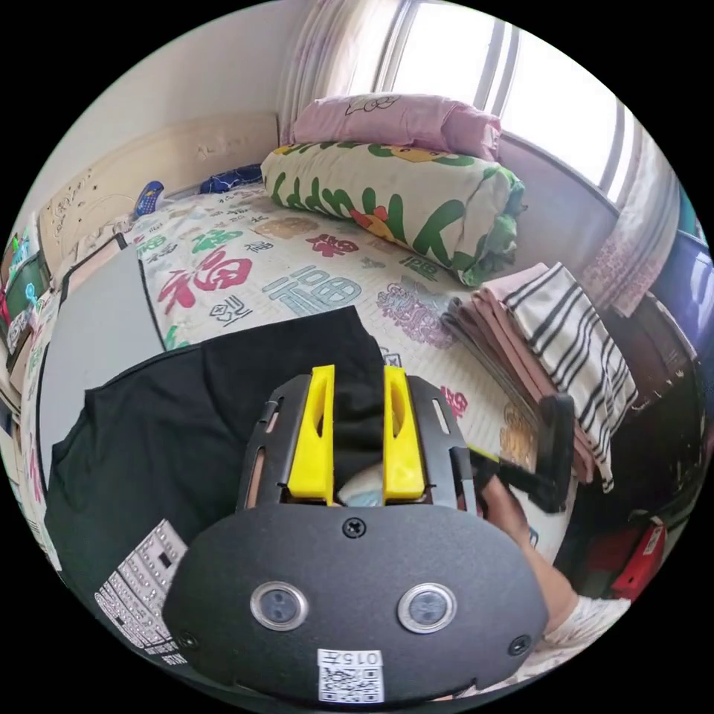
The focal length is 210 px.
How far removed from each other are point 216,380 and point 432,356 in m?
0.324

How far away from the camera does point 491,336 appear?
30.9cm

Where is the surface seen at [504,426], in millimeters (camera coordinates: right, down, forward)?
(230, 100, 278)

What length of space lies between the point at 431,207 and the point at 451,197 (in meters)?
0.054

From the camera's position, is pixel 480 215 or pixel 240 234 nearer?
pixel 480 215

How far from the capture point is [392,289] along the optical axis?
42.5 centimetres

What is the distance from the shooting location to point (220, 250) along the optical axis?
431 mm

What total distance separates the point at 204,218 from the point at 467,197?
942mm

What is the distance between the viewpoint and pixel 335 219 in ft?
2.171

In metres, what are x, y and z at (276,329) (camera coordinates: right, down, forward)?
(-0.124, -0.050, 0.296)

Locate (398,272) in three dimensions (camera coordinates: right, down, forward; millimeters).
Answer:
(92, -219, 473)

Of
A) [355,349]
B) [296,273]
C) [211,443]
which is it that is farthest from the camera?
[296,273]

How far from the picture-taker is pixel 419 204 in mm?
409

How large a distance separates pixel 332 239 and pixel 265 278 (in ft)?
0.849

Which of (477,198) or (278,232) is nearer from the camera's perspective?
(477,198)

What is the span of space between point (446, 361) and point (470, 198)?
1.251ft

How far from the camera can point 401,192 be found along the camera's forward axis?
414 millimetres

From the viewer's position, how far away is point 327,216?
665 millimetres

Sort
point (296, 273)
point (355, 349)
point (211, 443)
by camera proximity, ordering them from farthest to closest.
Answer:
point (296, 273), point (355, 349), point (211, 443)

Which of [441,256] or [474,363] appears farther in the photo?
[441,256]

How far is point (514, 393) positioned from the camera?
304mm

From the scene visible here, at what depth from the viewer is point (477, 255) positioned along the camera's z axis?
1.345 ft

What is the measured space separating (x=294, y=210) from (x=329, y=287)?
56.9cm
